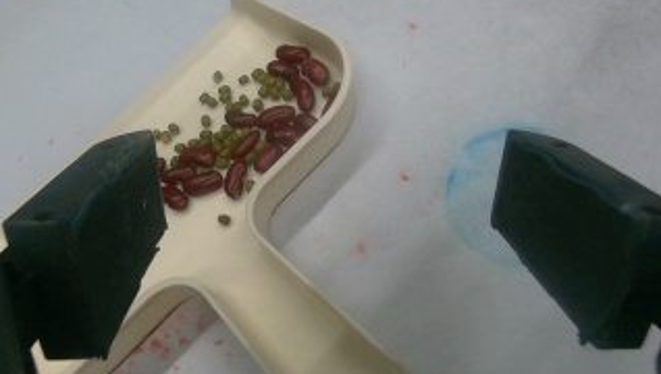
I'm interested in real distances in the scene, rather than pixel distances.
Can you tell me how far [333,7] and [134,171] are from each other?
0.150 m

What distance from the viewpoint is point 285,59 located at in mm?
194

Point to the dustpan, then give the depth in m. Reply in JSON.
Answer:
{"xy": [281, 281], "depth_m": 0.151}

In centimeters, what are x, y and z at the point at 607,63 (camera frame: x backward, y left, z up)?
(-16.0, -9.5, 4.3)

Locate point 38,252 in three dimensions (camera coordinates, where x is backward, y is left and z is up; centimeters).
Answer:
(-6.7, 4.5, -1.0)

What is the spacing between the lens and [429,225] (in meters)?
0.148

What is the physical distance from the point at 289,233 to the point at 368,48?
0.087 meters

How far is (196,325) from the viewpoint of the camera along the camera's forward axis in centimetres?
15.0

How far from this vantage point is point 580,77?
0.523ft

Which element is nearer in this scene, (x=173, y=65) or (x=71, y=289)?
(x=71, y=289)

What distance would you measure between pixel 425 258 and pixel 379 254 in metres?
0.014

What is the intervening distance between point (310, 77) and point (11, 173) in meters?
0.157

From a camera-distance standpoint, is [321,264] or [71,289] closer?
[71,289]

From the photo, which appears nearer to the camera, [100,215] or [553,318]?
[100,215]

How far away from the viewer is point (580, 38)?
0.167 m

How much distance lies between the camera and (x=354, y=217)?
0.511 feet

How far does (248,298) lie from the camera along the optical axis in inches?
5.93

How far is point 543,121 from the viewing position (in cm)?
15.5
